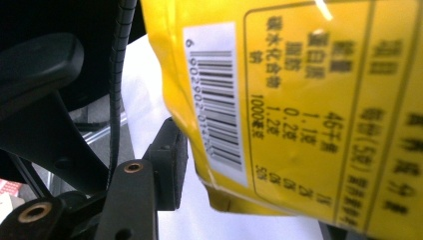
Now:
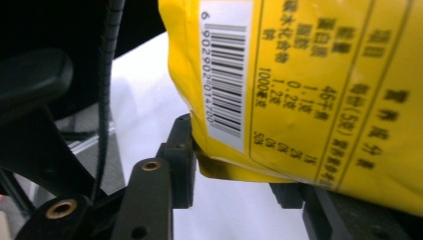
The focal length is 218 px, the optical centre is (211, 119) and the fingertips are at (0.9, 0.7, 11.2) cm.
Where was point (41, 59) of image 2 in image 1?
[51, 44]
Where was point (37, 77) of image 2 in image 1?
[47, 62]
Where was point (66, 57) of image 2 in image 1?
[76, 41]
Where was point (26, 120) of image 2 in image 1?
[39, 109]
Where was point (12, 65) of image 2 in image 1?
[22, 50]
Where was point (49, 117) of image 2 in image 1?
[62, 107]
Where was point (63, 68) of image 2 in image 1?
[73, 52]
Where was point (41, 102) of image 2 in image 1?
[51, 88]
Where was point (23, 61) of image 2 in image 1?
[33, 46]
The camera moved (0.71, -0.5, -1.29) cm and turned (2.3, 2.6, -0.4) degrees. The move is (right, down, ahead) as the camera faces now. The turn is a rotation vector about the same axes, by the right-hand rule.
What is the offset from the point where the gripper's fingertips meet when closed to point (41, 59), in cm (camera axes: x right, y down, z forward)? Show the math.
Same point in image 1: (51, 44)
Lens distortion: small
With the camera's turn undone = (51, 44) rotated by (-2.3, -2.6, 0.4) degrees = (38, 50)
Parallax in y = 50 − 59 = -9 px, too small to triangulate
Depth ≈ 23.0 cm
Right of the camera ≈ -18.1 cm
Down from the camera ≈ -6.4 cm
From the fingertips = (right, down, depth) − fingertips = (-18.1, -6.4, 23.0) − (0.9, 0.7, 11.2) = (-19.0, -7.1, 11.8) cm
Would the fingertips close on that exact spot? no
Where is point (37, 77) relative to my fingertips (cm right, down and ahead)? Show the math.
Same point in image 1: (47, 62)
Lens distortion: small
With the camera's turn undone = (47, 62) rotated by (-2.3, -2.6, 0.4) degrees = (33, 68)
Parallax in y = 68 − 77 = -9 px, too small to triangulate
Depth ≈ 21.0 cm
Right of the camera = (x − centre x) × depth / focal length = (37 − 211) × 21.0 / 218 = -16.8 cm
Down from the camera = (y − centre y) × depth / focal length = (77 − 119) × 21.0 / 218 = -4.0 cm
From the fingertips = (right, down, depth) − fingertips = (-16.8, -4.0, 21.0) − (0.9, 0.7, 11.2) = (-17.7, -4.7, 9.8) cm
Would the fingertips close on that exact spot? no
